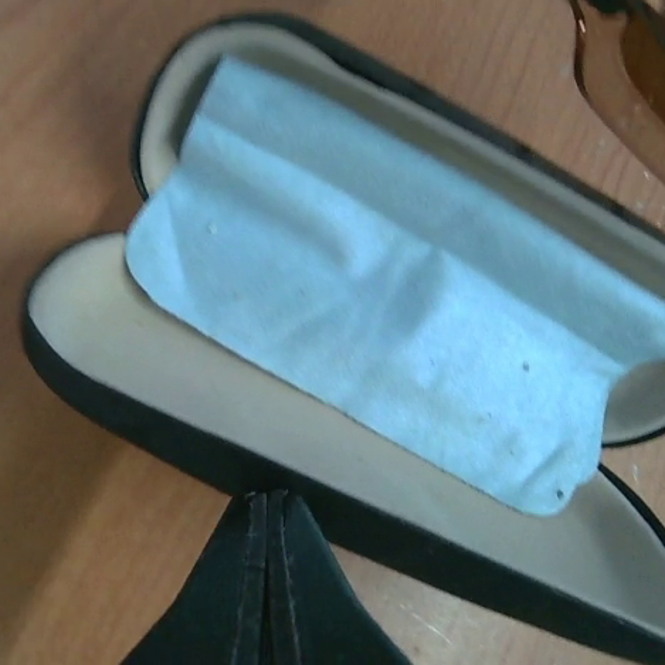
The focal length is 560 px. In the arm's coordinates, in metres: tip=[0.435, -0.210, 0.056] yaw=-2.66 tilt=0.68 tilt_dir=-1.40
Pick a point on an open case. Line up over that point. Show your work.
Open case: pixel (138, 417)
Going straight down, the gripper lands at: (265, 529)
Error right in the image ≈ -0.022 m
Error up in the image ≈ 0.019 m
Image right, in the arm's axes = (cos(yaw), sin(yaw)) = (cos(-2.66), sin(-2.66)) = (-0.886, -0.463)
Image up, in the arm's axes = (-sin(yaw), cos(yaw)) = (0.463, -0.886)
Move = error right × image right + error up × image up = -0.022 × (-0.886, -0.463) + 0.019 × (0.463, -0.886) = (0.028, -0.007) m
Goal = tip + move = (0.435, -0.210) + (0.028, -0.007) = (0.463, -0.217) m
Length of the move = √(0.028² + (-0.007)²) = 0.029 m
Lined up already (within 0.02 m)? 0.029 ≥ 0.02, so no
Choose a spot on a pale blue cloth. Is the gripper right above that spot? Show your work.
Pale blue cloth: pixel (403, 367)
Going straight down, the gripper lands at: (265, 529)
Error right in the image ≈ 0.045 m
Error up in the image ≈ 0.034 m
Image right, in the arm's axes = (cos(yaw), sin(yaw)) = (cos(-2.66), sin(-2.66)) = (-0.886, -0.463)
Image up, in the arm's axes = (-sin(yaw), cos(yaw)) = (0.463, -0.886)
Move = error right × image right + error up × image up = 0.045 × (-0.886, -0.463) + 0.034 × (0.463, -0.886) = (-0.024, -0.051) m
Goal = tip + move = (0.435, -0.210) + (-0.024, -0.051) = (0.411, -0.261) m
Length of the move = √((-0.024)² + (-0.051)²) = 0.056 m
Lined up (within 0.02 m)? 0.056 ≥ 0.02, so no
